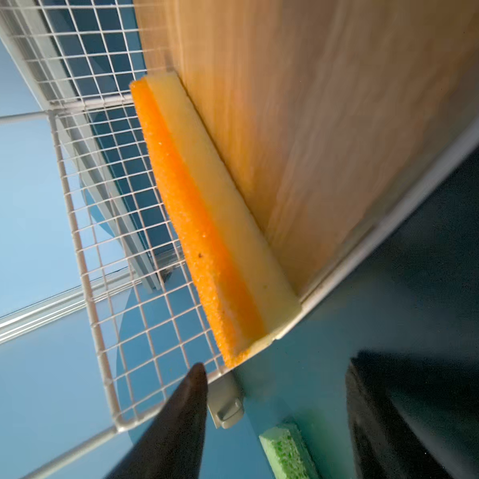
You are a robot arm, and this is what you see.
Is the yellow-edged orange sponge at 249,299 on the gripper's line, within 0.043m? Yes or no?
Yes

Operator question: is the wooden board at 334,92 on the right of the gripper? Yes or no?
Yes

